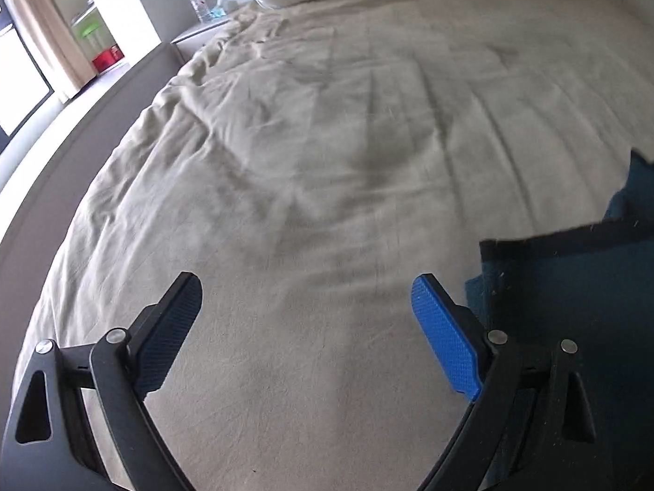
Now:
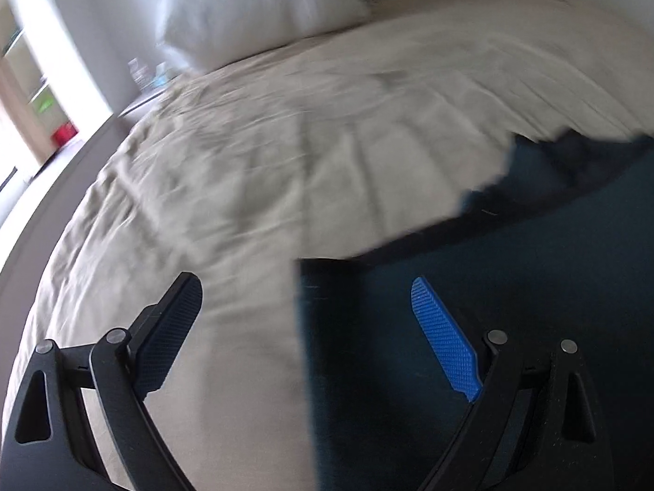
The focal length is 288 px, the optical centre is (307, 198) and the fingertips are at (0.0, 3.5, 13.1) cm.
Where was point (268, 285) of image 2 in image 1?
[422, 258]
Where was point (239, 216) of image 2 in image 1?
[368, 168]
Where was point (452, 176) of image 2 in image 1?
[585, 175]
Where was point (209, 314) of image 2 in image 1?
[342, 289]
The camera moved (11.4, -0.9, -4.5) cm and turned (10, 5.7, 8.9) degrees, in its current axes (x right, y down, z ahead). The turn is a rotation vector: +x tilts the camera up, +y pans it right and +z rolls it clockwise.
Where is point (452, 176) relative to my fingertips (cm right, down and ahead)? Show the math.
In image 1: (585, 175)
Lens distortion: too large to triangulate
Depth by eye ≈ 28.2 cm
Right of the camera ≈ 15.6 cm
Down from the camera ≈ -2.4 cm
Offset = (right, down, depth) - fingertips = (15.6, -2.4, 28.2) - (0.0, 3.5, 13.1) = (15.6, -5.9, 15.1) cm
Would closing now pinch that exact spot? no
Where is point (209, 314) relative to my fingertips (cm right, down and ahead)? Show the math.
In image 1: (342, 289)
Lens distortion: too large to triangulate
Depth by eye ≈ 24.9 cm
Right of the camera ≈ -9.4 cm
Down from the camera ≈ 11.2 cm
Offset = (right, down, depth) - fingertips = (-9.4, 11.2, 24.9) - (0.0, 3.5, 13.1) = (-9.4, 7.7, 11.8) cm
Would closing now pinch that exact spot? no
